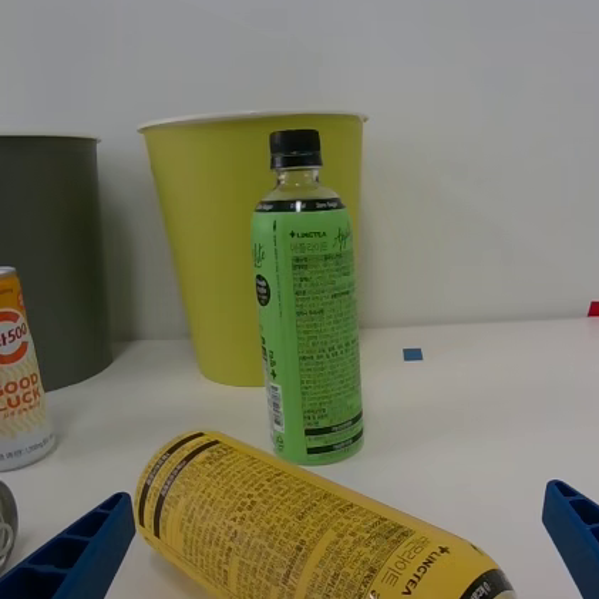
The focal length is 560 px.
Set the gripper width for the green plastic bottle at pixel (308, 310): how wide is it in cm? 6.0 cm
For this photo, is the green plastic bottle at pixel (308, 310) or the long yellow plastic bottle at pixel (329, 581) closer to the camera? the long yellow plastic bottle
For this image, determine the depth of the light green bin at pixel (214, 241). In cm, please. 46.4 cm
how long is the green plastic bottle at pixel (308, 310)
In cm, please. 20.6 cm
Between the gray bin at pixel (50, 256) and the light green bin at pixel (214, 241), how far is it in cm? 16.2 cm
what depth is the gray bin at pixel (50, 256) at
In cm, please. 50.2 cm
